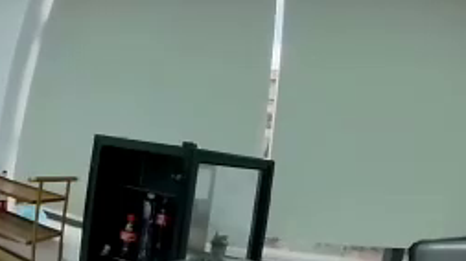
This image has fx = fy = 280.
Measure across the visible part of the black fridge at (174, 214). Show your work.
Physical size ≈ 66.1 cm
Edge pixels: (85, 208), (265, 221)
Apparent size = √((265 − 85)² + (221 − 208)²) = 180 px
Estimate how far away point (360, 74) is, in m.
1.487
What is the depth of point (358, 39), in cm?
151.1
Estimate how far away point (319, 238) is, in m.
1.423
